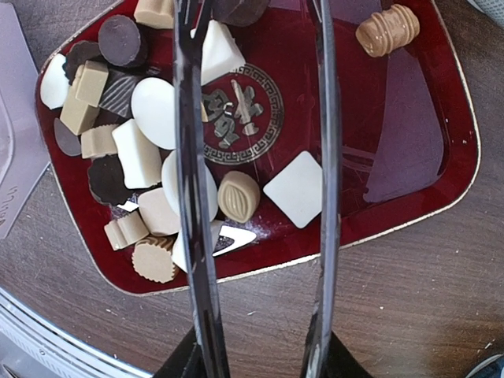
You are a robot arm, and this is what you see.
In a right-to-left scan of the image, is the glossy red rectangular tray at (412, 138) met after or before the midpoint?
before

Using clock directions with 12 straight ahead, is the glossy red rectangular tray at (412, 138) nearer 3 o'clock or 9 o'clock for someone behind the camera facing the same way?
3 o'clock

